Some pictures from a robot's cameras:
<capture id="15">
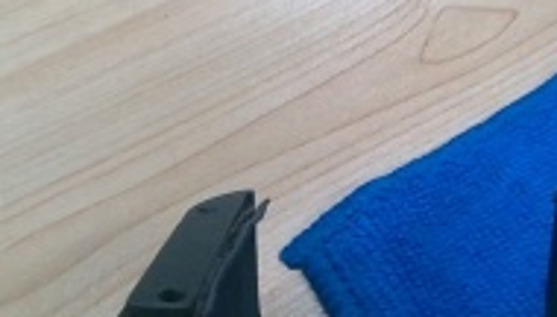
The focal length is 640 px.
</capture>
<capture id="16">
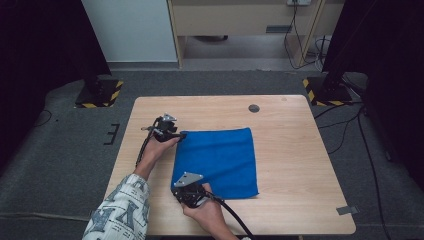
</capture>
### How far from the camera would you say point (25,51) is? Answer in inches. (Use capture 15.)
6.5 in

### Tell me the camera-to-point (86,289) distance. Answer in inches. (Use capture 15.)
5.1 in

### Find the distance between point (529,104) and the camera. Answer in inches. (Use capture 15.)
5.8 in

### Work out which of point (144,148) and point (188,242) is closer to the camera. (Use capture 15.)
point (188,242)

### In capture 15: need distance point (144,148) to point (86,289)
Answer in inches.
1.3 in

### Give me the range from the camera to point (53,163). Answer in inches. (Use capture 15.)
5.7 in

